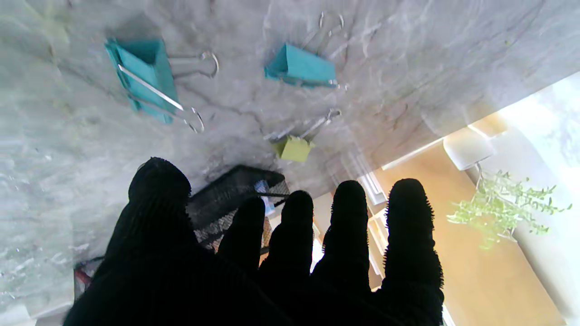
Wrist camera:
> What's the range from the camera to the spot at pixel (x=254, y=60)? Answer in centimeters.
Roughly 17.2 cm from the viewpoint.
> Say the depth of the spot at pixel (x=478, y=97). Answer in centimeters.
Somewhere near 38.8 cm.
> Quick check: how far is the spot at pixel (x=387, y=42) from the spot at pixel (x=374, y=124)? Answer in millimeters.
About 146 mm.
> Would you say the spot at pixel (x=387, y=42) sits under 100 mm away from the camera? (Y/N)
N
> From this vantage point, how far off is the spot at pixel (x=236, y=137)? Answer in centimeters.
Its depth is about 24.9 cm.
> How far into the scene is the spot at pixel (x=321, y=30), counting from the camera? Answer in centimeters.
I'd say 16.9 cm.
